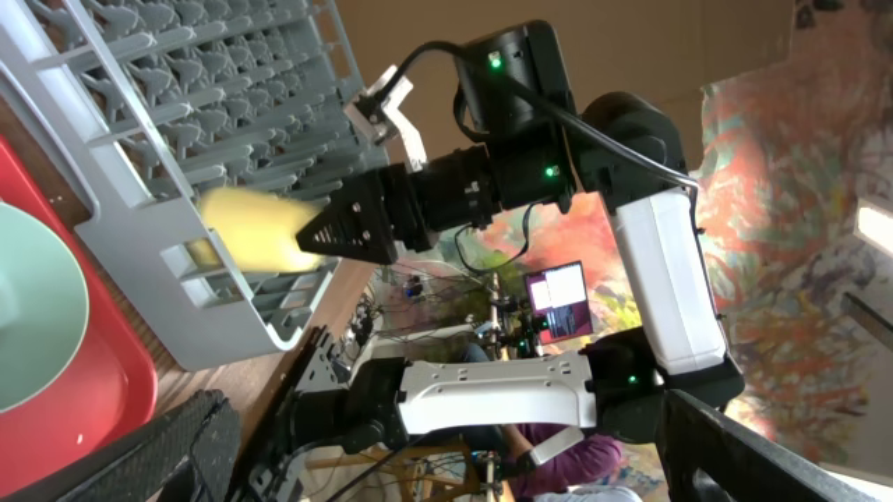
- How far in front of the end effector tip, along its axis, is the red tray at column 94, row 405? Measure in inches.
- 6.7 inches
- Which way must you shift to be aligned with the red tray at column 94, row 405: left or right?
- Left
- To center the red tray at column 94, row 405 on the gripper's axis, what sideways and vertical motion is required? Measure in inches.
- Left 10.1 inches, then down 6.7 inches
